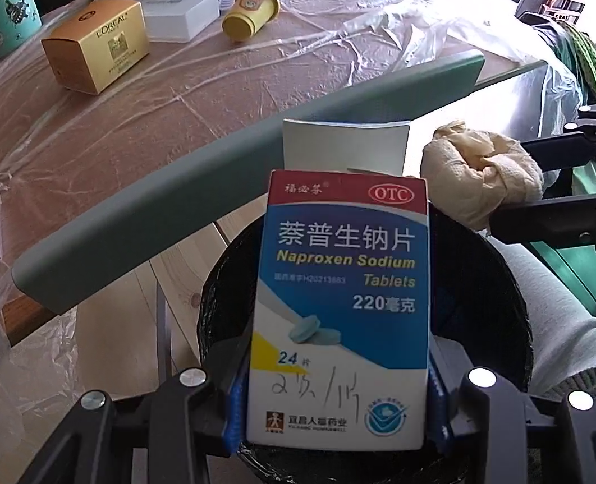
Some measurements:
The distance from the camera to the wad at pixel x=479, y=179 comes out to 11.8 cm.
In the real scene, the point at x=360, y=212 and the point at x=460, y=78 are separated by 16.8 cm, point to point.
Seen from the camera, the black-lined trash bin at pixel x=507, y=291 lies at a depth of 22.7 cm.
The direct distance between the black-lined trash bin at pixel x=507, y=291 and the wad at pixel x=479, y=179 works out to 15.4 cm.
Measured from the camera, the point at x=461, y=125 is 14.0 cm away.
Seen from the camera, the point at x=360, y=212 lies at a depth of 9.1 cm.
